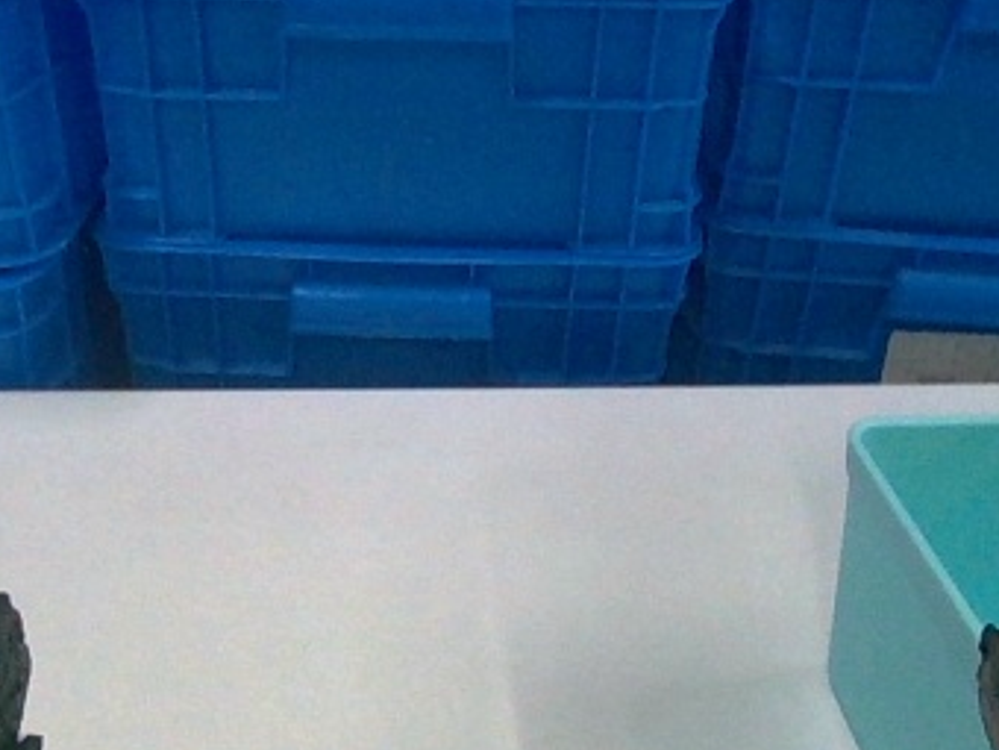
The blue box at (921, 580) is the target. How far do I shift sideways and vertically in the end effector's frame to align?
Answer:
right: 0.132 m; down: 0.155 m
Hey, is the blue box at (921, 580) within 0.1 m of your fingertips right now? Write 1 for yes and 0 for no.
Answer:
0
